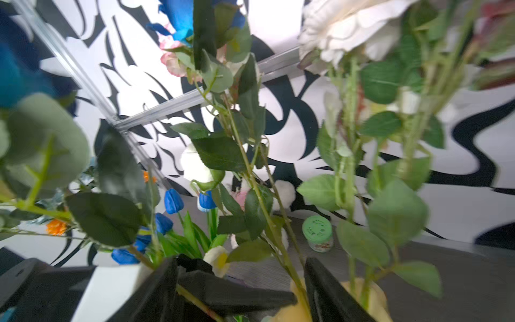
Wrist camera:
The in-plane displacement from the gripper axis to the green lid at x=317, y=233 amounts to 16.6 centimeters to the right and 24.7 centimeters down.
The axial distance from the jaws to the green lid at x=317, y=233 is 25.5 centimeters.
